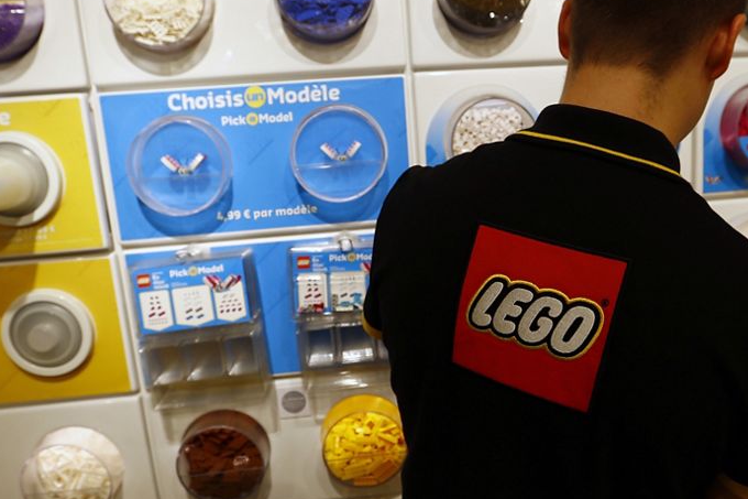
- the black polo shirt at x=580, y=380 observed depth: 69.7 centimeters.
